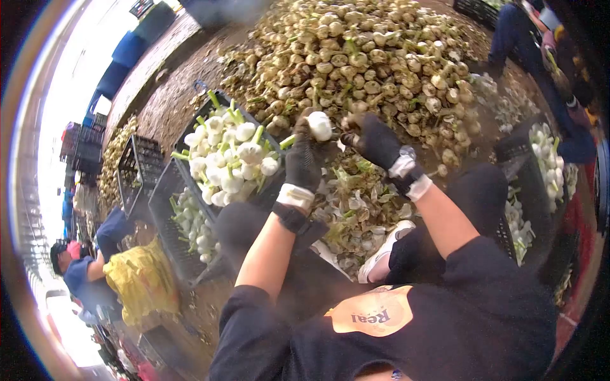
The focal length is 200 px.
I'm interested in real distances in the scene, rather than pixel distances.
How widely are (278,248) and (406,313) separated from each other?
0.733 feet

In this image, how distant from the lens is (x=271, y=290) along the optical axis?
0.306 m

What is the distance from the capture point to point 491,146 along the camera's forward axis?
54.6 cm

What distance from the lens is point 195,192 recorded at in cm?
57.8

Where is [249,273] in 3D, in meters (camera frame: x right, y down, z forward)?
(-0.100, 0.149, 0.302)

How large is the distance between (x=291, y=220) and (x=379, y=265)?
0.372 metres

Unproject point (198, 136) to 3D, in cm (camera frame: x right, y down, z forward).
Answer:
(-38.9, -17.8, 60.1)

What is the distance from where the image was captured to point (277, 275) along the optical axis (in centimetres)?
31.3

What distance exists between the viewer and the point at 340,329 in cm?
19.7

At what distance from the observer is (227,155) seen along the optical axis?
0.528 meters

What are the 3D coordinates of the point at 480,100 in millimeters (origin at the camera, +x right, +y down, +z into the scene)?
(771, -384, 544)

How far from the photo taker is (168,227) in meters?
0.877

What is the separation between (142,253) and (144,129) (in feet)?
3.557

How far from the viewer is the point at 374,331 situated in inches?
7.55

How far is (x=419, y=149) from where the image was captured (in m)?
0.642
